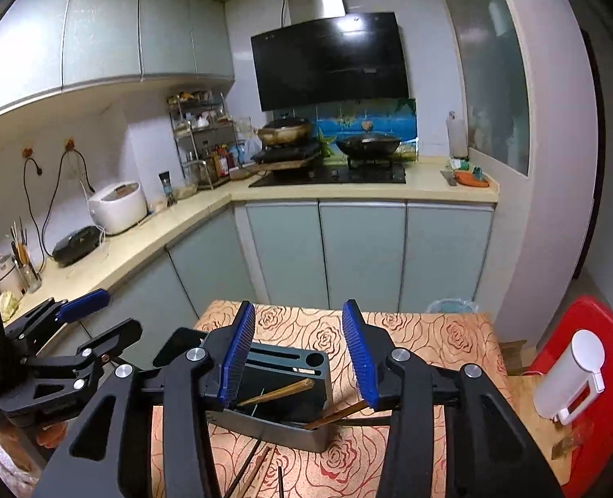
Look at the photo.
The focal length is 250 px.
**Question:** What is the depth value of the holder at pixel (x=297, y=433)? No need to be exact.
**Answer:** 0.22 meters

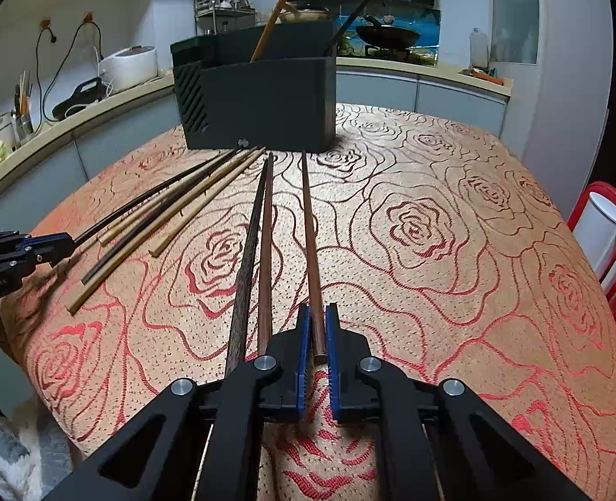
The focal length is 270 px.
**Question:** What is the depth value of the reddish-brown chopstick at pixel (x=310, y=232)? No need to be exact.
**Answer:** 0.19 meters

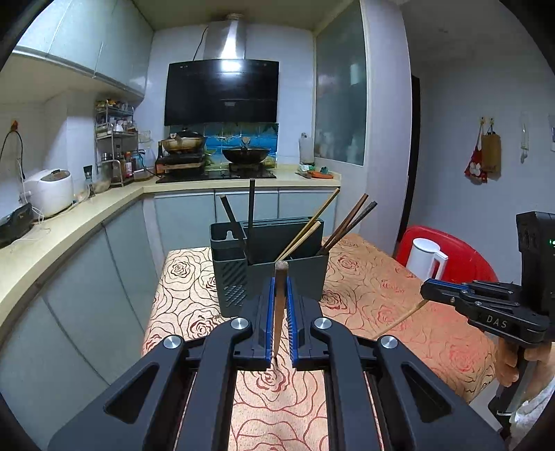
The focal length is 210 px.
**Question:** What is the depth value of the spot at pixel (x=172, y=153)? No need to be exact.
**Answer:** 1.20 meters

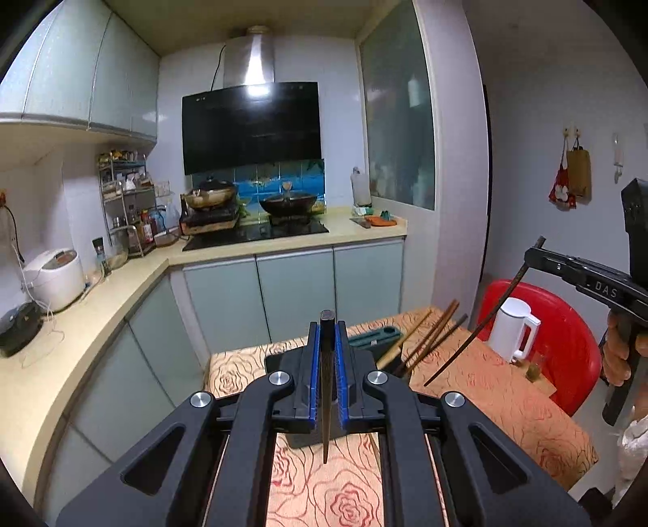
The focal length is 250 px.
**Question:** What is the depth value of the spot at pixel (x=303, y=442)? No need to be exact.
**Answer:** 0.33 meters

